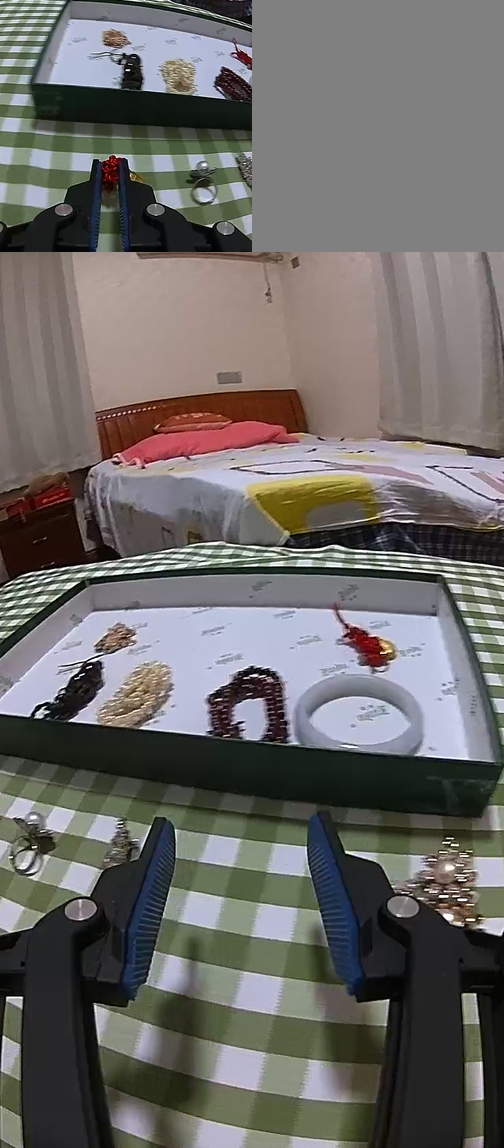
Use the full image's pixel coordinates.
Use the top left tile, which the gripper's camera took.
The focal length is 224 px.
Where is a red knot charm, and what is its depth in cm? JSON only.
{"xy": [109, 172], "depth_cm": 12.5}
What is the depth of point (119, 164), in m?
0.119
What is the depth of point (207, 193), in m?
0.140
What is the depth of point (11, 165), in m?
0.140
